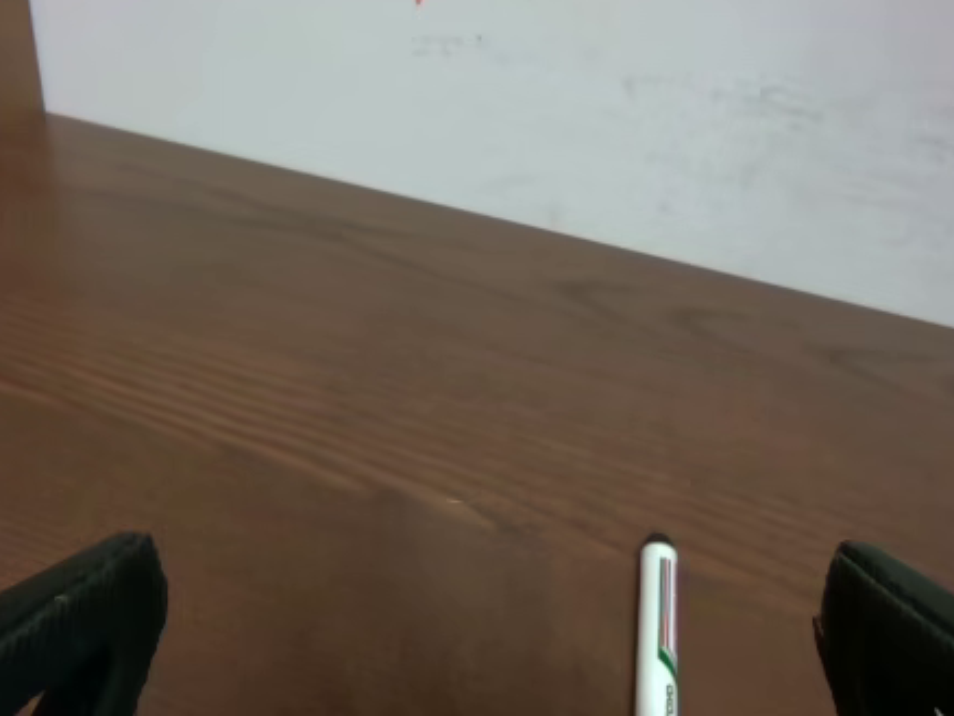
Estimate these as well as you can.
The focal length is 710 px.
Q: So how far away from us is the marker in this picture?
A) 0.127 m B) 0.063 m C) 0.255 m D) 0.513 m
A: C
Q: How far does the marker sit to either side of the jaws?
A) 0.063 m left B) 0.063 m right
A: B
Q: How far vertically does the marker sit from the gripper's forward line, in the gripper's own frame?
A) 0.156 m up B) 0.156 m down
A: B
